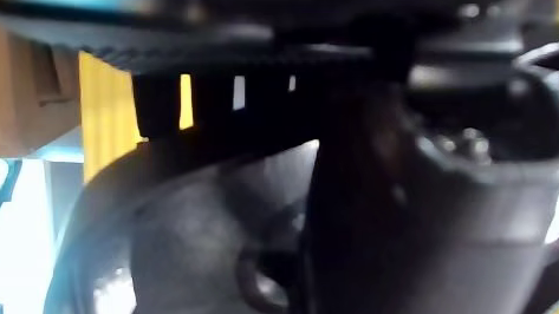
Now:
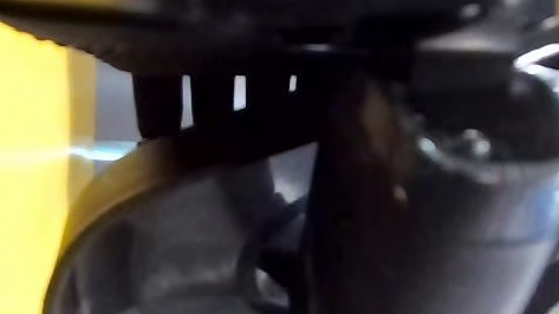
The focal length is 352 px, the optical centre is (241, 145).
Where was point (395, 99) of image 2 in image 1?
on the gripper
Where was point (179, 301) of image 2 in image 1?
moved
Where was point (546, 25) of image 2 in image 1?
on the gripper
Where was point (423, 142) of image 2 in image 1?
on the gripper
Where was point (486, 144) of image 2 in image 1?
on the gripper
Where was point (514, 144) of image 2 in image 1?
on the gripper
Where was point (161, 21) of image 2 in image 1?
on the gripper
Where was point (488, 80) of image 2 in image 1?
on the gripper
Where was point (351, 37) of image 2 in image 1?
on the gripper
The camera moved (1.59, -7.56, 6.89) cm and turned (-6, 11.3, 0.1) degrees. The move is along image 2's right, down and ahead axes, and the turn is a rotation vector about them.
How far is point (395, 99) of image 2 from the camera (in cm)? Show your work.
Match in image 1: it moves with the camera, so can't triangulate
Depth by eye ≈ 5.1 cm
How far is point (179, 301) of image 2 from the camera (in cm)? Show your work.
Match in image 1: it moved, so can't triangulate
Depth by eye ≈ 10.1 cm
